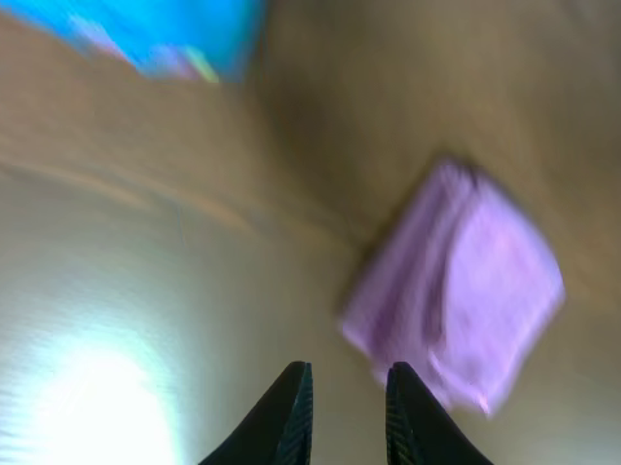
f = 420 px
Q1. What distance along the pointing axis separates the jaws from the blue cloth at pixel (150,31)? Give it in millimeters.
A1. 136 mm.

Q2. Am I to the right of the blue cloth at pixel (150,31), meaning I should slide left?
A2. Yes.

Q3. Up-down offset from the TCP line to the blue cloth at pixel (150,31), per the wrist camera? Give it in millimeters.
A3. Up: 71 mm.

